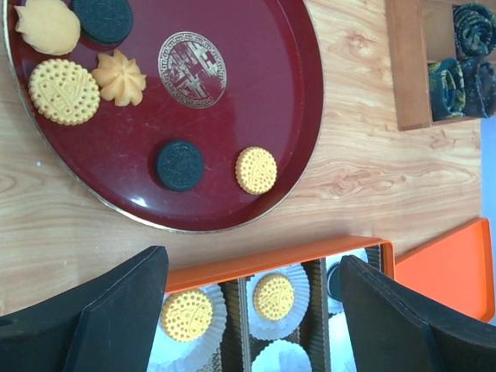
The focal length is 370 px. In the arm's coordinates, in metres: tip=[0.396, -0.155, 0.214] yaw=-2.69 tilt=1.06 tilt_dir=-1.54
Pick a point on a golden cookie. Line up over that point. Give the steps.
Golden cookie: pixel (61, 85)
Spot straight below the gripper: (113, 239)
Gap right in the image: about -0.048 m
Gap up in the image: about 0.114 m
Image right, in the arm's axes = (cos(yaw), sin(yaw)) = (cos(-2.69), sin(-2.69)) = (-0.900, -0.436)
Image up, in the arm's axes = (-sin(yaw), cos(yaw)) = (0.436, -0.900)
Move = gap right * image right + gap up * image up = -0.048 * (-0.900, -0.436) + 0.114 * (0.436, -0.900) = (0.093, -0.082) m
Goal = tip + move = (0.396, -0.155) + (0.093, -0.082) = (0.489, -0.237) m
Distance to move = sqrt(0.093^2 + (-0.082)^2) = 0.124 m
Lined up before the move (within 0.02 m)? 0.124 >= 0.02, so no
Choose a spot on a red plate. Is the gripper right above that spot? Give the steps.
Red plate: pixel (252, 106)
Spot straight below the gripper: (113, 239)
Gap right in the image: about 0.134 m
Gap up in the image: about 0.138 m
Image right, in the arm's axes = (cos(yaw), sin(yaw)) = (cos(-2.69), sin(-2.69)) = (-0.900, -0.436)
Image up, in the arm's axes = (-sin(yaw), cos(yaw)) = (0.436, -0.900)
Move = gap right * image right + gap up * image up = 0.134 * (-0.900, -0.436) + 0.138 * (0.436, -0.900) = (-0.060, -0.183) m
Goal = tip + move = (0.396, -0.155) + (-0.060, -0.183) = (0.336, -0.338) m
Distance to move = sqrt((-0.060)^2 + (-0.183)^2) = 0.193 m
Lined up (within 0.02 m)? 0.193 >= 0.02, so no
